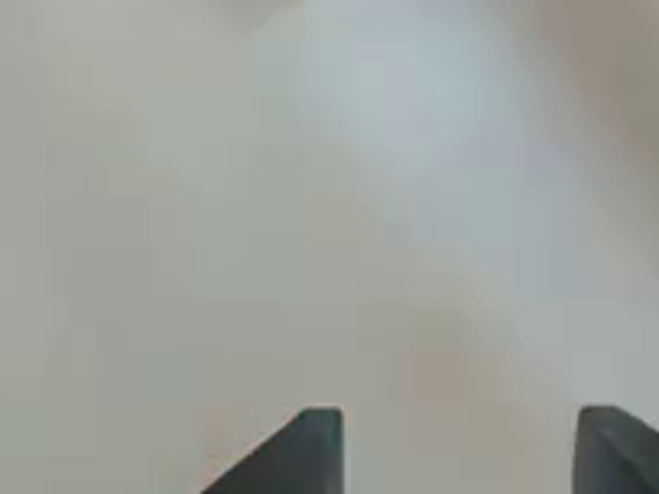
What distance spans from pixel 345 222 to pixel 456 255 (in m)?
0.026

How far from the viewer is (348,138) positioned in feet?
0.775

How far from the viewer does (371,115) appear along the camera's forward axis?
0.237 m

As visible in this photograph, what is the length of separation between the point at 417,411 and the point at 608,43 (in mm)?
94

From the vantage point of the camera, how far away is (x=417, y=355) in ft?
0.769

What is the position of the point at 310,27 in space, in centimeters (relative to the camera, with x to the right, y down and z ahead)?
(-0.4, -4.9, 23.7)

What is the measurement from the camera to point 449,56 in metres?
0.238

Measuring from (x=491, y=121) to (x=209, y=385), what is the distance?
86 millimetres

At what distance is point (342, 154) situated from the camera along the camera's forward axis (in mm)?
236

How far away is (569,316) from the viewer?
0.236 metres

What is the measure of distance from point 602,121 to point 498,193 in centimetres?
2.9

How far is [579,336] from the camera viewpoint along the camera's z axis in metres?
0.236

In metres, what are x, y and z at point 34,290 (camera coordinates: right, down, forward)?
(-0.064, 0.010, 0.231)

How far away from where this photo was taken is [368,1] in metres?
0.238

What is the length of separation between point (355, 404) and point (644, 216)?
0.256 ft

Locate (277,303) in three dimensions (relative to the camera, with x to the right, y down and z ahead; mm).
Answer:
(-11, 13, 234)

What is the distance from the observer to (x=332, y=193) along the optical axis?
235mm
